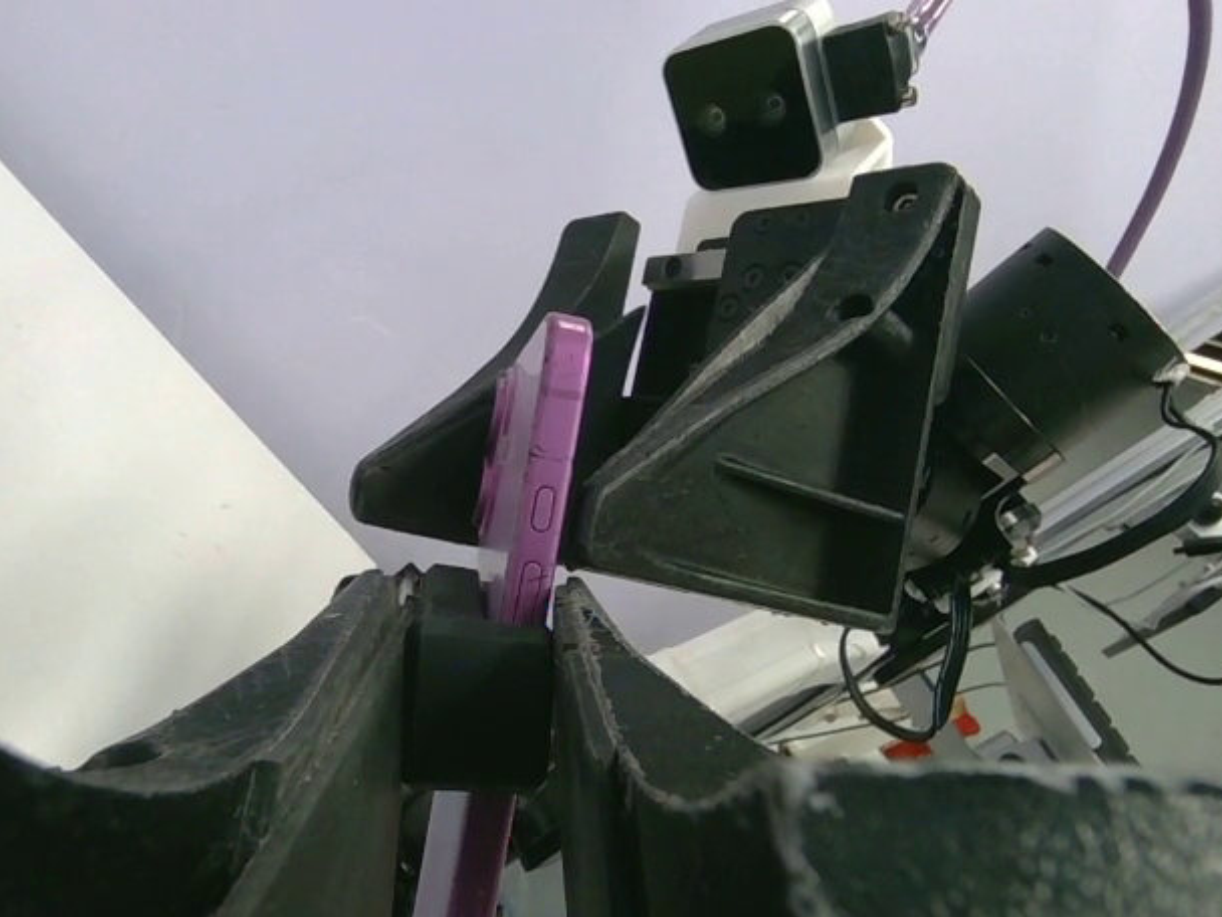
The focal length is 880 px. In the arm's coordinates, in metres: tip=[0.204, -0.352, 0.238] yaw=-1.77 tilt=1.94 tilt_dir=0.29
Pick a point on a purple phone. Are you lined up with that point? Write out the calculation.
Purple phone: at (541, 391)
Spot straight below the gripper: (480, 588)
Gap right in the image: about -0.020 m (measured in the arm's xy plane; from this camera angle, the point appears right of the landing spot)
Gap up in the image: about -0.001 m
Image right, in the arm's axes = (cos(yaw), sin(yaw)) = (cos(-1.77), sin(-1.77)) = (-0.198, -0.980)
Image up, in the arm's axes = (-sin(yaw), cos(yaw)) = (0.980, -0.198)
Move = gap right * image right + gap up * image up = -0.020 * (-0.198, -0.980) + (-0.001) * (0.980, -0.198) = (0.003, 0.020) m
New position = tip + move = (0.204, -0.352) + (0.003, 0.020) = (0.207, -0.332) m
Length of the move = sqrt(0.003^2 + 0.020^2) = 0.02022 m
Lined up (within 0.02 m)? 0.02022 >= 0.02, so no
